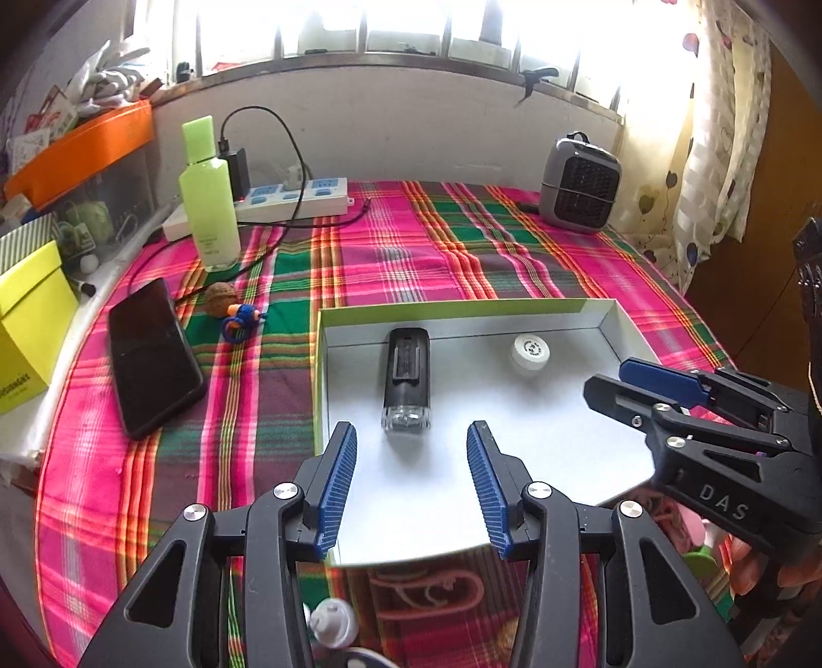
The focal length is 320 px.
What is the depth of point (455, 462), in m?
0.17
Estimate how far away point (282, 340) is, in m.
0.21
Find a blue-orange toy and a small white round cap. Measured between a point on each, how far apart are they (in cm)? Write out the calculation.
Blue-orange toy: pixel (242, 319), depth ≈ 20.6 cm
Small white round cap: pixel (530, 354), depth ≈ 20.1 cm
Difference across the image ≈ 20.4 cm
Depth difference = 20.6 - 20.1 = 0.5 cm
Straight-line distance = √(difference across the image² + depth difference²) = √(20.4² + 0.5²) = 20.4 cm
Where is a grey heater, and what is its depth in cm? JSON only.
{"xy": [581, 185], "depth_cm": 34.0}
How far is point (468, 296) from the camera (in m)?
0.26
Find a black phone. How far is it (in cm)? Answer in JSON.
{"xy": [152, 355], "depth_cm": 18.1}
